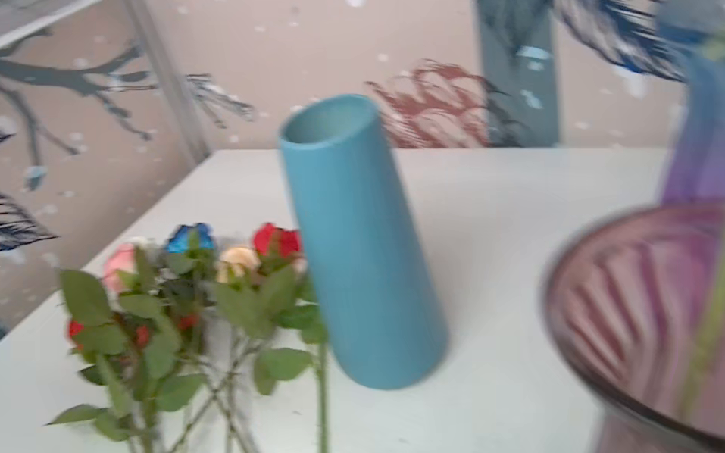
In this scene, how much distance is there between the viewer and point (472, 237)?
1.855 feet

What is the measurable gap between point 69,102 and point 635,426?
85.2 centimetres

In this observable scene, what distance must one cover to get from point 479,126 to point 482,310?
1.000 ft

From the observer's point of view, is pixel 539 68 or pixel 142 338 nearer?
pixel 142 338

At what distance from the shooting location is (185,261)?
575 millimetres

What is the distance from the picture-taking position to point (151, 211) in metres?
0.819

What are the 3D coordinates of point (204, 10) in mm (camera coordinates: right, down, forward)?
(-262, -332, 803)

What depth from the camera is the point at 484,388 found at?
16.47 inches

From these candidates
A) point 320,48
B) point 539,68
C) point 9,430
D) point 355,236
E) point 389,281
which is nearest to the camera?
point 355,236

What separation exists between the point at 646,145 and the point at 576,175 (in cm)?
9.2

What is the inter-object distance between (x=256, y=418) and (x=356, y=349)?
0.372 feet

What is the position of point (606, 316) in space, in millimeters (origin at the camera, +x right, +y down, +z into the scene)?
(83, 29, 196)

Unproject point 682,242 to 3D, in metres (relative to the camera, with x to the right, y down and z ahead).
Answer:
(0.107, 0.005, 0.197)

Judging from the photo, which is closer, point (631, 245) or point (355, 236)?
point (631, 245)

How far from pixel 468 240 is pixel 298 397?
23.8cm

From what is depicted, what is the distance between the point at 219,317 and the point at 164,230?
0.262m

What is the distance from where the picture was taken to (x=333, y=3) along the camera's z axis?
70.7 centimetres

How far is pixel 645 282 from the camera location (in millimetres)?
201

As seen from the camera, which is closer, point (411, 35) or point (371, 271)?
point (371, 271)

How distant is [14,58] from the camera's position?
68.3cm

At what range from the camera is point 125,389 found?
0.467 m

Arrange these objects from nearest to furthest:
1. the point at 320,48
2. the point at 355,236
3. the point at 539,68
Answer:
1. the point at 355,236
2. the point at 539,68
3. the point at 320,48

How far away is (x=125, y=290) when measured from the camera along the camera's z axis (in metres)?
0.519
